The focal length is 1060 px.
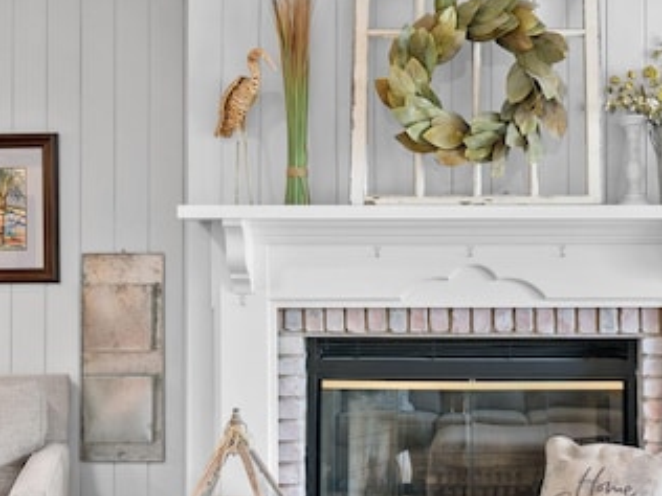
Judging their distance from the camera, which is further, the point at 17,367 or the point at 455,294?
the point at 17,367

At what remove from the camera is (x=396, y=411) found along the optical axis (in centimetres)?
358

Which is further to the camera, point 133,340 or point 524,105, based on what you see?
point 133,340

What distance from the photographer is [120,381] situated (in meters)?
3.98

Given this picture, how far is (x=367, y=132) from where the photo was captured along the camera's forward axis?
11.2ft

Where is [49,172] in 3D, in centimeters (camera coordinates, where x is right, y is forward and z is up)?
(-102, 403, 27)

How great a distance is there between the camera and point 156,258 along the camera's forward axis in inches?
157

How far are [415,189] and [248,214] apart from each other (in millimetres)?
532

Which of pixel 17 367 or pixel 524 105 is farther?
pixel 17 367

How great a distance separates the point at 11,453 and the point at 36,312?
57cm

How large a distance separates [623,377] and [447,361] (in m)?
0.58

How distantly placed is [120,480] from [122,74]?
149 cm

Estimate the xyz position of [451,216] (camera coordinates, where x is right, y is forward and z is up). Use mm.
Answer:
(368, 3228, 96)

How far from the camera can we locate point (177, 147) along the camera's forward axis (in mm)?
3986

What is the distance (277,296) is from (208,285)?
260 millimetres

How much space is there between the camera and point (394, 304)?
3.43m

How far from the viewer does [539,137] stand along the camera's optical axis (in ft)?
10.6

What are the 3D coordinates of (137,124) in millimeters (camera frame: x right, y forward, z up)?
(-702, 4015, 453)

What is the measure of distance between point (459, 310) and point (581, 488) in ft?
2.25

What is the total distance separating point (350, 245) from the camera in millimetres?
3443

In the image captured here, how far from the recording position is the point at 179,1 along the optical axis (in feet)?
13.1
